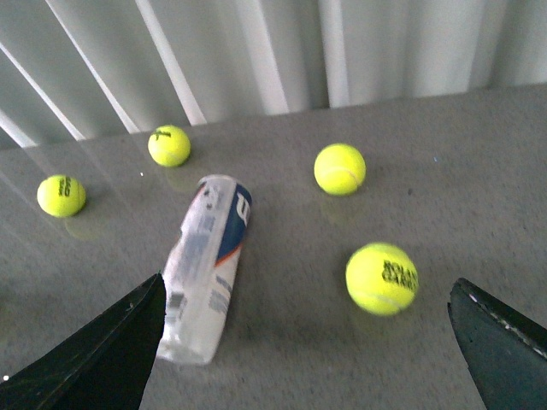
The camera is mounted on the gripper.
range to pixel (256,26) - 53 cm
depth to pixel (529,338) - 7 cm
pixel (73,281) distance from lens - 47 cm
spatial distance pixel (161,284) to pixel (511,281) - 37 cm
